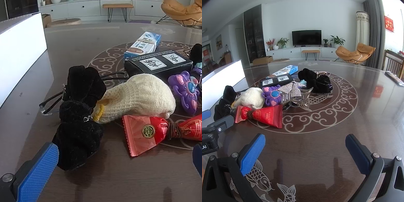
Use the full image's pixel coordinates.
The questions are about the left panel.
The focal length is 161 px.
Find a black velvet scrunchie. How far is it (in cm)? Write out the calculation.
Position in the image: (79, 115)
Edges: (59, 114), (98, 123)
Apparent span = √((98 − 59)² + (123 − 114)²) = 40 px
Actual span ≈ 3.8 cm
Distance from the camera = focal length × actual span / apparent span = 161 × 3.8 / 40 = 15.3 cm
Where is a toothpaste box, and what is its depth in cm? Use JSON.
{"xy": [144, 42], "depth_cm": 32.8}
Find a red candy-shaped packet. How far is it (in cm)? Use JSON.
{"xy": [173, 129], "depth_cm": 16.1}
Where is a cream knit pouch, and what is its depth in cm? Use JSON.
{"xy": [141, 98], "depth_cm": 16.5}
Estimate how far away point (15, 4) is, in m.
2.258
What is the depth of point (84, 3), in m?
2.366
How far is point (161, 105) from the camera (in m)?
0.163
